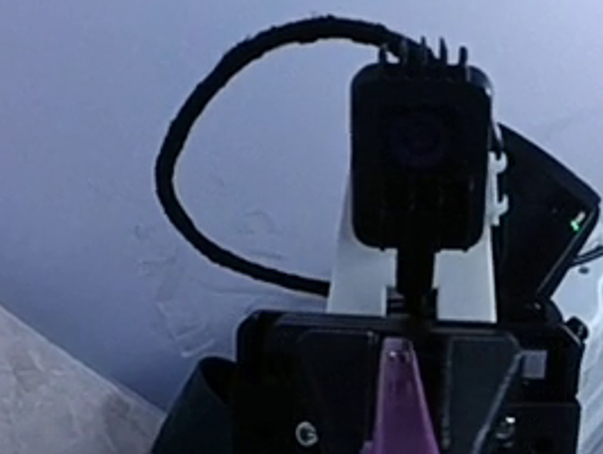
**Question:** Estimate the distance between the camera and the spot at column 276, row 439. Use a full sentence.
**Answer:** In this image, the depth of the spot at column 276, row 439 is roughly 8.9 inches.

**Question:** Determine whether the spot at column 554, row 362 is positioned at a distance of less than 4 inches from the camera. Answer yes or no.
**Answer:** no

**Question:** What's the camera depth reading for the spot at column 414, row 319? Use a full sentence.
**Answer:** The spot at column 414, row 319 lies at roughly 8.9 inches from the camera.

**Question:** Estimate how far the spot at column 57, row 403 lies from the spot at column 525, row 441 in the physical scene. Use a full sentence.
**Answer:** As the crow flies, the spot at column 525, row 441 to the spot at column 57, row 403 is 17.7 inches.

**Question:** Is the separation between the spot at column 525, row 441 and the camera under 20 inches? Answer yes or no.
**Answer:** yes

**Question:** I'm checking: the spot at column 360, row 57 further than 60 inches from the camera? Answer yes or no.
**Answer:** no

